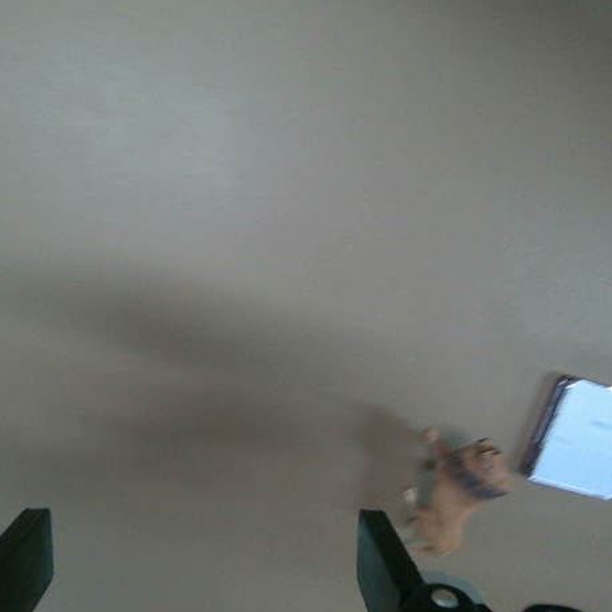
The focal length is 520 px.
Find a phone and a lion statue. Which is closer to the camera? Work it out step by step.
Phone: pixel (593, 438), depth ≈ 39.1 cm
Lion statue: pixel (456, 491), depth ≈ 34.3 cm
Depths: 34.3 < 39.1
Answer: lion statue
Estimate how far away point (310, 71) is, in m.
0.33
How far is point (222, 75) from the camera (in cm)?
32.1
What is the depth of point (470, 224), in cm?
36.0
